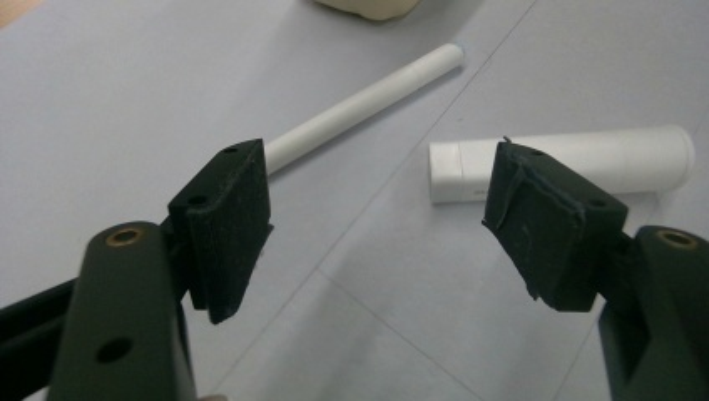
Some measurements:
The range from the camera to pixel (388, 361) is 12.9 cm.
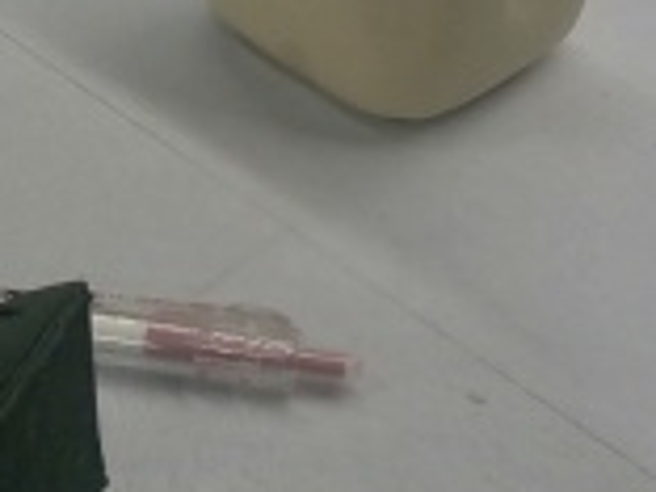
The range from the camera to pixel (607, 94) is 24.2 cm.
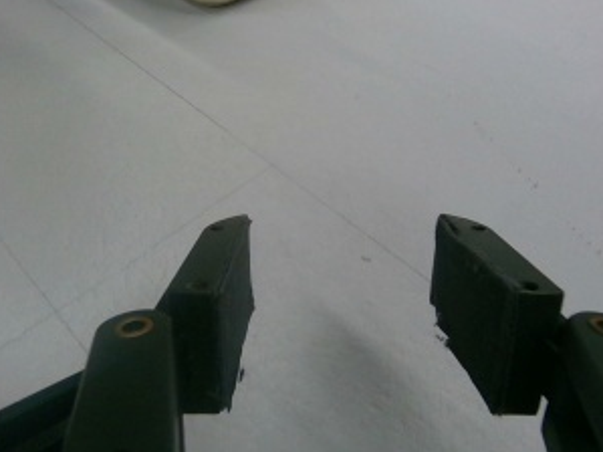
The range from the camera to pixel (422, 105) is 20.7 cm.
